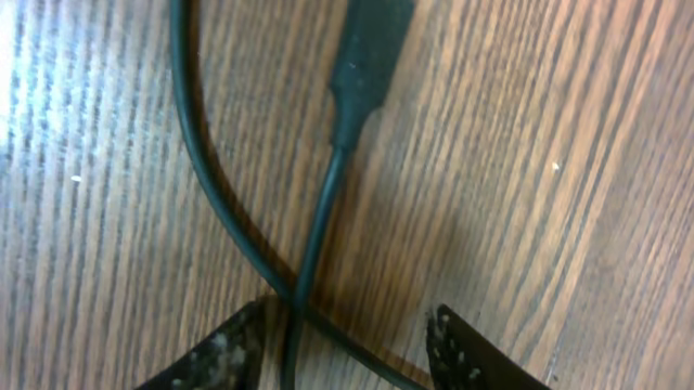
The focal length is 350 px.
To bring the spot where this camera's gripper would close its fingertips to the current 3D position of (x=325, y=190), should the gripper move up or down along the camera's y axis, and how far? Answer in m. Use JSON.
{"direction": "up", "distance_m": 0.035}

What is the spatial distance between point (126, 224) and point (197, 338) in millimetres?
35

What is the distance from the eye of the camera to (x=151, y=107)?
0.08 metres

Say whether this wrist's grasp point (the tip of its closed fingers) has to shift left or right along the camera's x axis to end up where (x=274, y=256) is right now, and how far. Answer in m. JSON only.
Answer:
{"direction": "left", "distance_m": 0.018}

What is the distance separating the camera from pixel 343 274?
0.322 feet

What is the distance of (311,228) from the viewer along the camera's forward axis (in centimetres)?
9.2

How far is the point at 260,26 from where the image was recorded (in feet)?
0.27

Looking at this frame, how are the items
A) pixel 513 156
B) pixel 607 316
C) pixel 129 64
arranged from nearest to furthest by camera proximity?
pixel 129 64 < pixel 513 156 < pixel 607 316

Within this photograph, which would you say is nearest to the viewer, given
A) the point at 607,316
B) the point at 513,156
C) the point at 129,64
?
the point at 129,64

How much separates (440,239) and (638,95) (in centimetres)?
7.6

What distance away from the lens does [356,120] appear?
89mm

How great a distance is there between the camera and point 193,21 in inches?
3.05

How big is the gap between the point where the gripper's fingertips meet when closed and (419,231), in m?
0.03

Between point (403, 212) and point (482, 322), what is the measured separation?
47 millimetres

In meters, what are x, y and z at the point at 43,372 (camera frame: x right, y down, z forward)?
(-0.076, 0.044, 0.087)

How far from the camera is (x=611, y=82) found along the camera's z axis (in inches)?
4.07

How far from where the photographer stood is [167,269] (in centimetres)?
8.8

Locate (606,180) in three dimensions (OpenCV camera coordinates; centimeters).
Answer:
(8.2, -0.5, 11.1)

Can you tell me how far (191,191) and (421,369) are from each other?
0.09 m

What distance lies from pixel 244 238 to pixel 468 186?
0.207ft

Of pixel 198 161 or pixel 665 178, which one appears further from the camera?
pixel 665 178

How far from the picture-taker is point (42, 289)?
0.08 m

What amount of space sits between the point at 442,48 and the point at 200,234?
78mm

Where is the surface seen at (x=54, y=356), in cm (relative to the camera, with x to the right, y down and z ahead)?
(-7.3, 4.0, 8.7)

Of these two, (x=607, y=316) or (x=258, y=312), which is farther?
(x=607, y=316)

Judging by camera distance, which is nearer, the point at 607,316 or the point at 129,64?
the point at 129,64

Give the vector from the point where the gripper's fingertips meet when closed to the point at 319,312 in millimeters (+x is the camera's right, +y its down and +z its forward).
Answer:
(-7, -1, 3)
